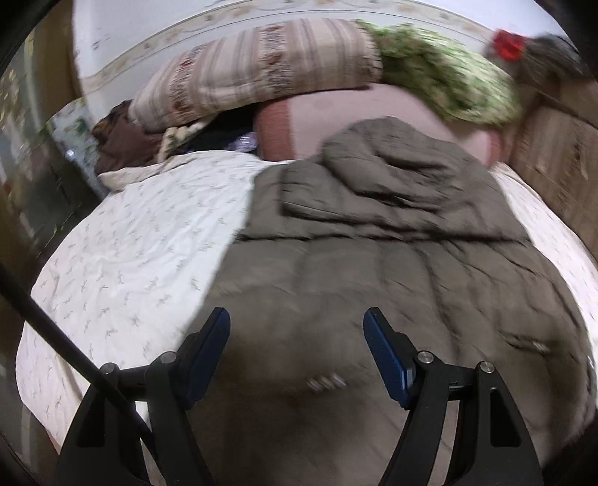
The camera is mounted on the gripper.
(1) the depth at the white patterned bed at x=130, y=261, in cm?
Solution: around 32.4cm
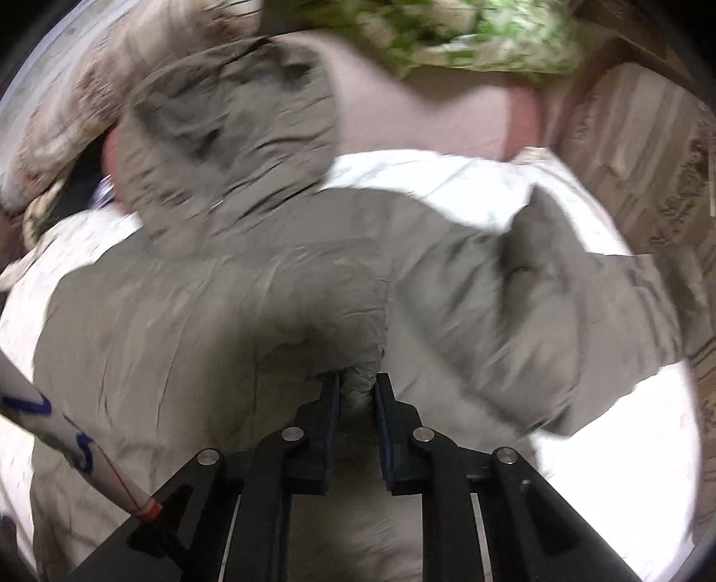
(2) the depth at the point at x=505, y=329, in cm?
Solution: around 14.4cm
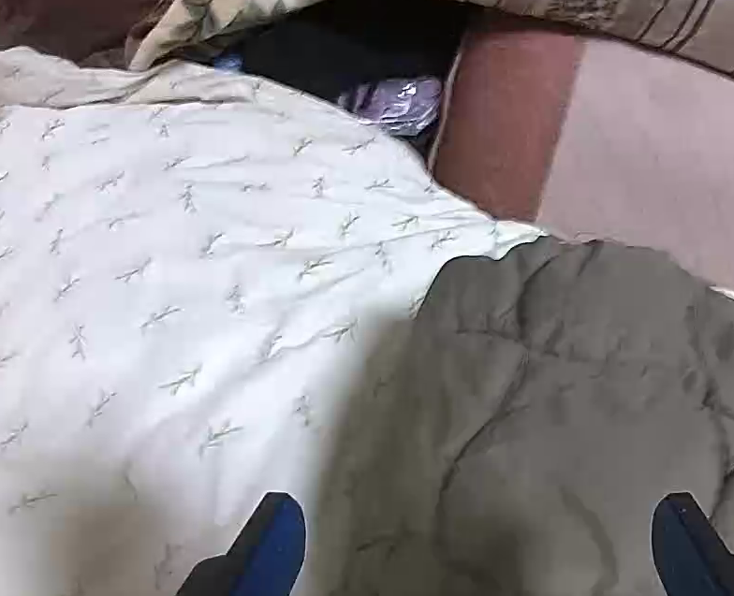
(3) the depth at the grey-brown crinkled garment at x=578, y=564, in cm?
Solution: around 16.0cm
